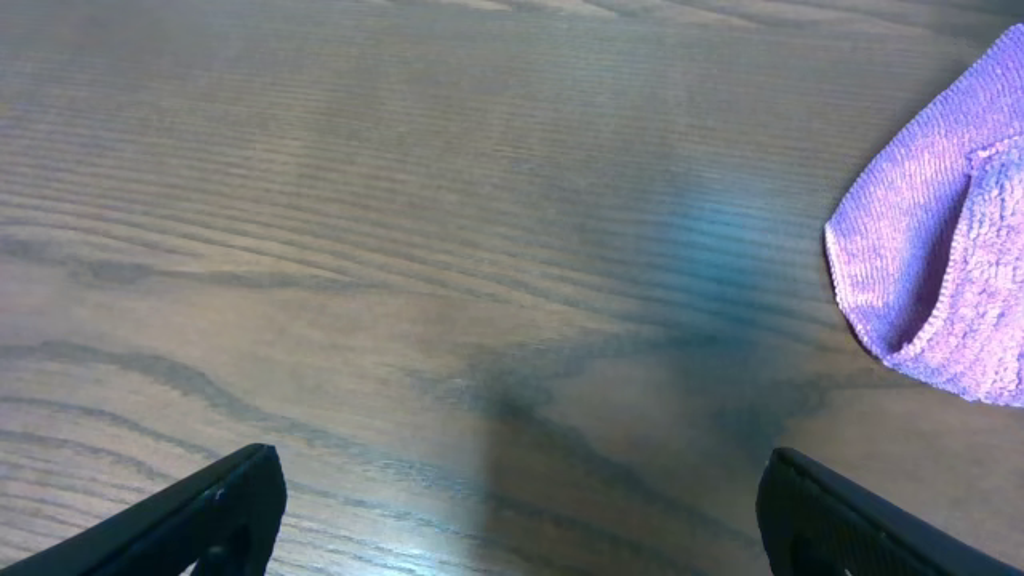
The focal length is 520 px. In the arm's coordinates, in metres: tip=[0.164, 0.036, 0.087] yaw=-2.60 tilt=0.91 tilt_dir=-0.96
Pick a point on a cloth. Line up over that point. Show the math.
Cloth: pixel (925, 224)
Going straight down, the gripper lands at: (534, 504)
Gap right in the image ≈ 0.161 m
Gap up in the image ≈ 0.107 m
Image right, in the arm's axes = (cos(yaw), sin(yaw)) = (cos(-2.60), sin(-2.60)) = (-0.857, -0.516)
Image up, in the arm's axes = (-sin(yaw), cos(yaw)) = (0.516, -0.857)
Move = gap right × image right + gap up × image up = 0.161 × (-0.857, -0.516) + 0.107 × (0.516, -0.857) = (-0.083, -0.175) m
Target = tip + move = (0.164, 0.036) + (-0.083, -0.175) = (0.081, -0.139) m
Length of the move = √((-0.083)² + (-0.175)²) = 0.194 m
Already lined up (within 0.02 m)? 0.194 ≥ 0.02, so no
